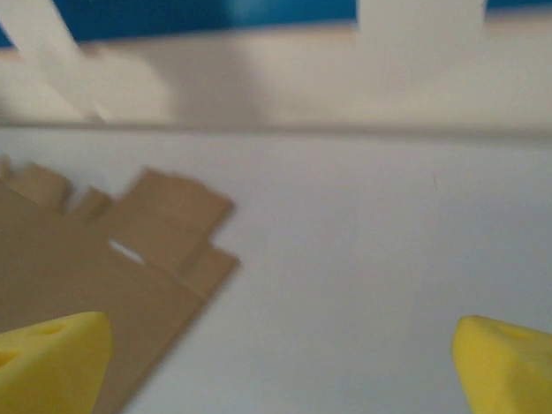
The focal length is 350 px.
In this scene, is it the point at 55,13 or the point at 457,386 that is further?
the point at 55,13

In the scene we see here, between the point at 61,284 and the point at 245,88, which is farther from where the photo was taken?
the point at 245,88

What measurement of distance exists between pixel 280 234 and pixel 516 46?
12.38 inches

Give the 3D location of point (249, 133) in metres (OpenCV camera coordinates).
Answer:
(-0.038, -0.106, 0.504)

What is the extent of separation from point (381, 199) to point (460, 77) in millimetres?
175

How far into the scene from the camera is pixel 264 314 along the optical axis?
0.961 ft

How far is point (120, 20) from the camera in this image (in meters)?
0.466

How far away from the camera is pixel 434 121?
440mm

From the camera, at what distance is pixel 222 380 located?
259mm

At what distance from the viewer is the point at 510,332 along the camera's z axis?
0.079 meters

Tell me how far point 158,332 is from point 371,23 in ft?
1.259

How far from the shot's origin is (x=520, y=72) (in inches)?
14.72

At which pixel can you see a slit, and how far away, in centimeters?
(126, 252), 37.2 centimeters

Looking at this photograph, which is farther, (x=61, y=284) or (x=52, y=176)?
(x=52, y=176)

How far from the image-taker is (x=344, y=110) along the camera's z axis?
46.7cm

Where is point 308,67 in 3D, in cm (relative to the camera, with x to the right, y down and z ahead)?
(4.1, -17.7, 43.9)

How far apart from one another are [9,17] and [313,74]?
18.28 inches

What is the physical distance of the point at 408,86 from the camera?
0.420 m
